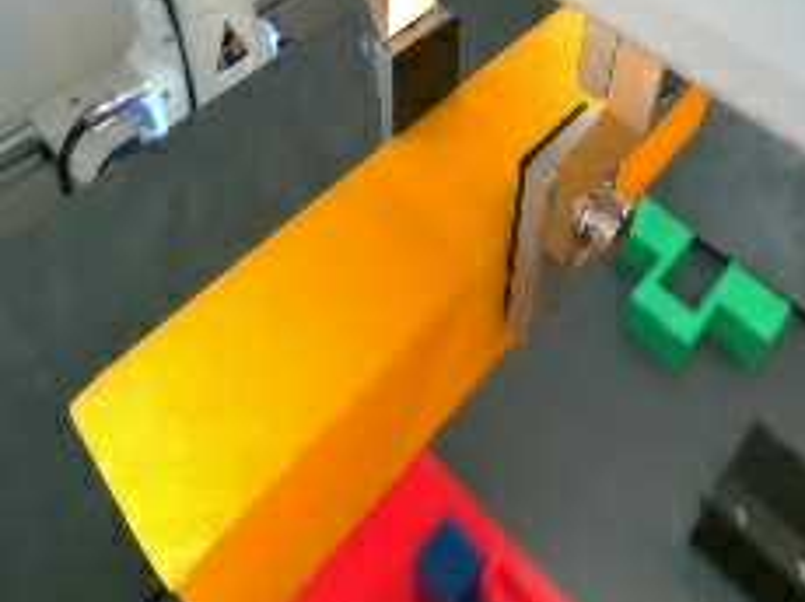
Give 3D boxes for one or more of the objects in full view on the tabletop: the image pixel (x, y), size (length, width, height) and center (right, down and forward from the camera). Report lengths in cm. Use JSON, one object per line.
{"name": "green puzzle piece", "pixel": [736, 309], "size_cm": [15.5, 10.4, 2.9], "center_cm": [26.6, 1.3, 50.3]}

